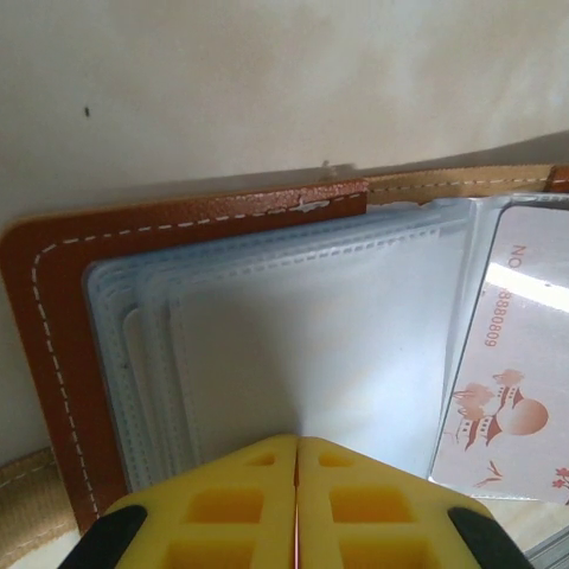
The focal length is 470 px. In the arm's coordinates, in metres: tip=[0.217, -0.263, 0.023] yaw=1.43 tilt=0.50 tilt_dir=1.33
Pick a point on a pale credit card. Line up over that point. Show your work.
Pale credit card: pixel (555, 420)
Where the gripper would land: (273, 423)
Gap right in the picture ≈ 0.066 m
Gap up in the picture ≈ -0.009 m
Picture right, in the arm's axes = (cos(yaw), sin(yaw)) = (cos(1.43), sin(1.43)) = (0.140, 0.990)
Picture up, in the arm's axes = (-sin(yaw), cos(yaw)) = (-0.990, 0.140)
Move = gap right · picture right + gap up · picture up = 0.066 · (0.140, 0.990) + (-0.009) · (-0.990, 0.140) = (0.018, 0.064) m
New position = tip + move = (0.217, -0.263) + (0.018, 0.064) = (0.235, -0.199) m
Length of the move = √(0.018² + 0.064²) = 0.066 m
Lined up before moving (within 0.02 m)? 0.066 ≥ 0.02, so no
